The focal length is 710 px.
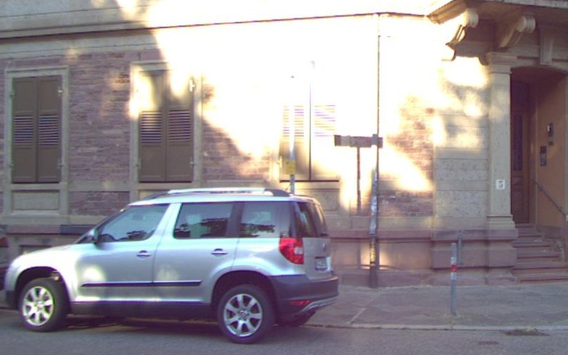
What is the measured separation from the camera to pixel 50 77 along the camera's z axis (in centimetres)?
1411

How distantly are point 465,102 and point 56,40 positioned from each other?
7.93 meters

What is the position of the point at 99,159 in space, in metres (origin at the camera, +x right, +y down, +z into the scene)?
(-3.51, -0.32, 13.79)

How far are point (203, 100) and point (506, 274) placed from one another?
6.26 metres

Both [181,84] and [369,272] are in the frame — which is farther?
[181,84]

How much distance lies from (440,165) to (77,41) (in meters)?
7.30

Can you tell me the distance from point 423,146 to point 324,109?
1836mm

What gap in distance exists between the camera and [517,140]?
15.1m

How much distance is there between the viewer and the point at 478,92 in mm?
12384

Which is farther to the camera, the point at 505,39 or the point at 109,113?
the point at 109,113

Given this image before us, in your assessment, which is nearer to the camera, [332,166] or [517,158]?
[332,166]

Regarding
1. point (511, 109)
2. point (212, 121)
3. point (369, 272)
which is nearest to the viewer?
point (369, 272)

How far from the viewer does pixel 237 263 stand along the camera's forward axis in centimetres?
768

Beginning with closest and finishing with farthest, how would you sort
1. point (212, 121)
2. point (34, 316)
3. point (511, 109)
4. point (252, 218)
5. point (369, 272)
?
1. point (252, 218)
2. point (34, 316)
3. point (369, 272)
4. point (212, 121)
5. point (511, 109)

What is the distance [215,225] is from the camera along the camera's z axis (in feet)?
26.0

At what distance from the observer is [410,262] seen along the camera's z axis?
39.8ft

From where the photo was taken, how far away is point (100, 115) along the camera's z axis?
13.8m

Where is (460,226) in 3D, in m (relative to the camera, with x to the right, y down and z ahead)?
(3.10, 0.83, 12.18)

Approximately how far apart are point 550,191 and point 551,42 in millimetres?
2895

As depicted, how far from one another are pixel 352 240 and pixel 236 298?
4764 millimetres

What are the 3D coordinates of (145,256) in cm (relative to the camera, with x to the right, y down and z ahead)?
(-155, 86, 808)

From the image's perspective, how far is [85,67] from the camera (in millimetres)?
13912

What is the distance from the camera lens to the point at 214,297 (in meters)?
7.81
